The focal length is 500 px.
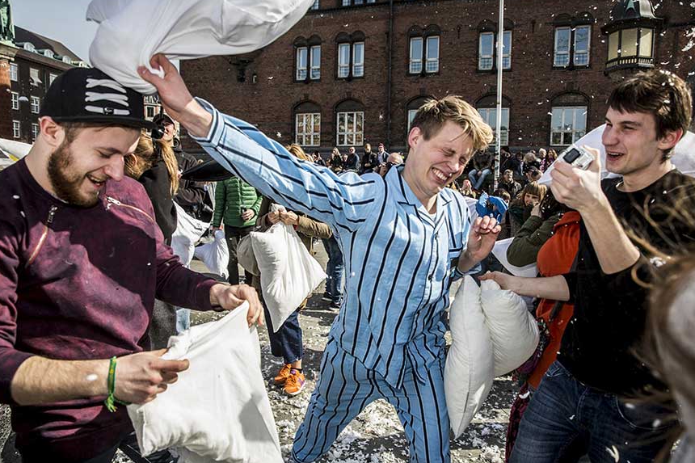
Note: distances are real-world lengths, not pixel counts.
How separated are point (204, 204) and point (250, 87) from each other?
23.1m

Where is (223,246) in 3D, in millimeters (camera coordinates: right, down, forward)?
(-1375, 162, 5556)

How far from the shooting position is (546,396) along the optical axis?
6.27ft

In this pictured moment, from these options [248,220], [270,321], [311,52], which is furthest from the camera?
[311,52]

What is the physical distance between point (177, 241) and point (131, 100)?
300 centimetres

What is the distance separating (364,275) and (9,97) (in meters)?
18.5

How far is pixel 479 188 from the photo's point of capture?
488 inches

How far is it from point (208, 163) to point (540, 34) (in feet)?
73.4

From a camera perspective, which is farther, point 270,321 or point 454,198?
point 270,321

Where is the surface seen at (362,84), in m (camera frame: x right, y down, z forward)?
(0.75, -7.30, 24.83)

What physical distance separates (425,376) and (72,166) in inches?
63.5

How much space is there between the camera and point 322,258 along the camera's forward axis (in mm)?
9605

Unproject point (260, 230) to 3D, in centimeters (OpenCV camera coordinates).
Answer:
(-81, -1, 469)

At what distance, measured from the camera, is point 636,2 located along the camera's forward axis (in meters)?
8.06

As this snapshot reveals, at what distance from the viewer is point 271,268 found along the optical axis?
13.0ft

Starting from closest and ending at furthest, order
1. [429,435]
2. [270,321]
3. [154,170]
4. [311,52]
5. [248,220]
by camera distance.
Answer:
[429,435], [154,170], [270,321], [248,220], [311,52]

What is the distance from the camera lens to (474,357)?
2204 mm

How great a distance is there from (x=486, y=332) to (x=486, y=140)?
2.88 feet

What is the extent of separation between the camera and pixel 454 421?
2.24 m

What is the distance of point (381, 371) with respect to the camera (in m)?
2.16

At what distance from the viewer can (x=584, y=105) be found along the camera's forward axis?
855 inches

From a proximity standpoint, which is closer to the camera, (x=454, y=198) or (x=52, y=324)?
(x=52, y=324)

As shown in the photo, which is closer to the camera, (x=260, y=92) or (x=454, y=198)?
(x=454, y=198)
